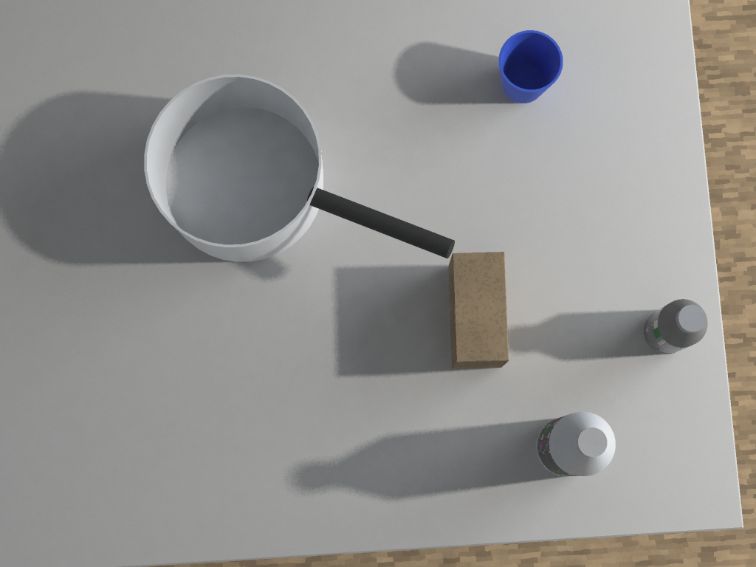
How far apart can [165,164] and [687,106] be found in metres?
0.64

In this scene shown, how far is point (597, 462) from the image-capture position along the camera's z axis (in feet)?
4.43

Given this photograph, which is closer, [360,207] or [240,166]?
[360,207]

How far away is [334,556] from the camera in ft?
7.61

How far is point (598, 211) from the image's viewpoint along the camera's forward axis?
1.55 meters

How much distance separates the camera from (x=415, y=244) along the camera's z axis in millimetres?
1412

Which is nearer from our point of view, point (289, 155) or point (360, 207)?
point (360, 207)

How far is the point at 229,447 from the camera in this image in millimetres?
1512

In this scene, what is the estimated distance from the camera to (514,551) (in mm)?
2320

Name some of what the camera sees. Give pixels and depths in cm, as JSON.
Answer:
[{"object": "pot", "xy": [249, 173], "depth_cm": 155.7}, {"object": "cup", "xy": [528, 65], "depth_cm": 157.6}]

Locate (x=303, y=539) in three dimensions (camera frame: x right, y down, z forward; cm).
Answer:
(-8.6, 29.7, 149.6)

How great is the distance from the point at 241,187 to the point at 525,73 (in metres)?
0.37

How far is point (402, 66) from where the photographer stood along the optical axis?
1.58 meters

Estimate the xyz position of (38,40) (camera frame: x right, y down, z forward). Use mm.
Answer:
(-419, -300, 1587)

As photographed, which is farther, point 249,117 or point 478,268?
point 249,117

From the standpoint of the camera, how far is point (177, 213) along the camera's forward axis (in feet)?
5.08

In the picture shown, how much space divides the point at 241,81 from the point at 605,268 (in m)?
0.48

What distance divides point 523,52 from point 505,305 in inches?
12.67
